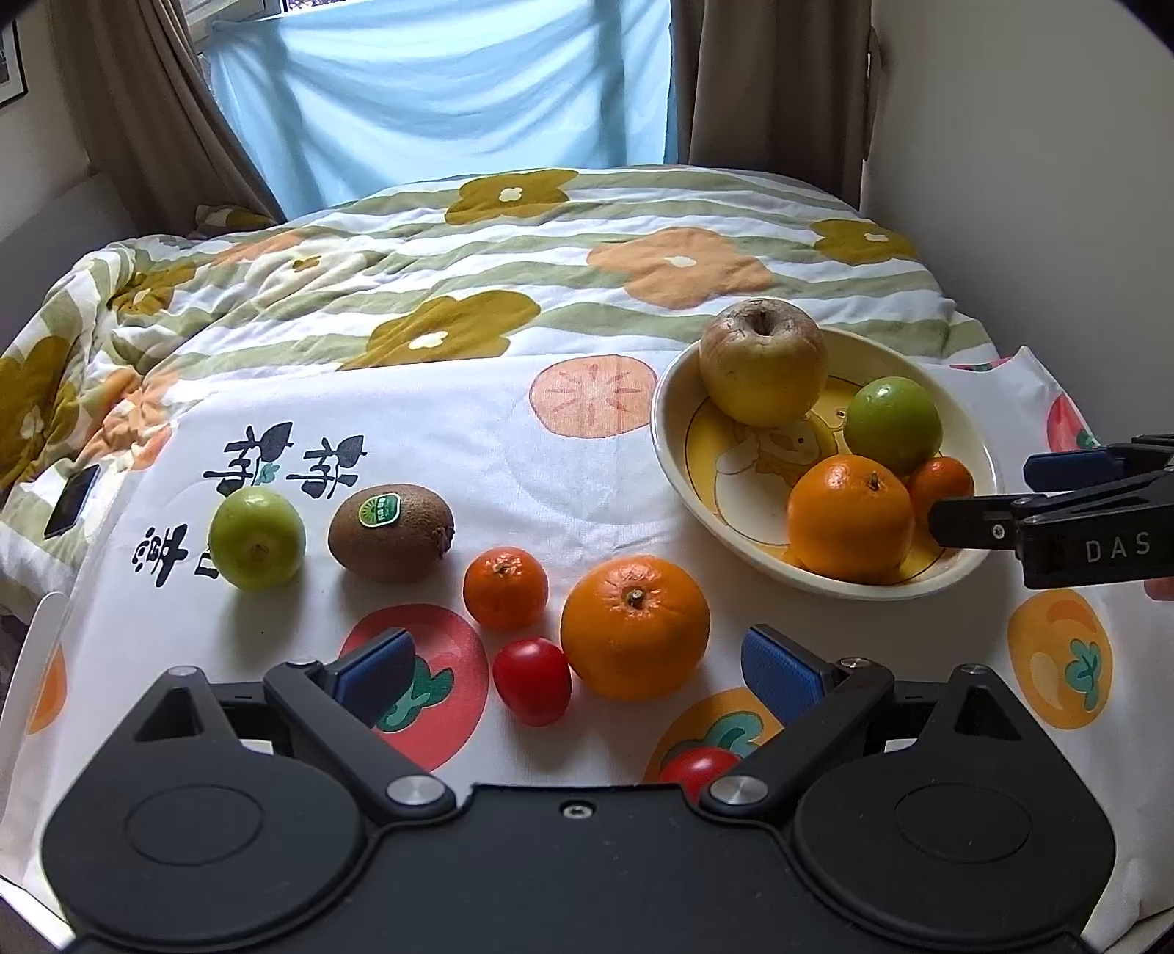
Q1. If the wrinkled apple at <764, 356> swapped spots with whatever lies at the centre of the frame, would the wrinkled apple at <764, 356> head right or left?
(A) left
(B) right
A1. A

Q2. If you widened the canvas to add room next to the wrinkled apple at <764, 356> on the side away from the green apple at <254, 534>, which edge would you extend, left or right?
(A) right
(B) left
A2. A

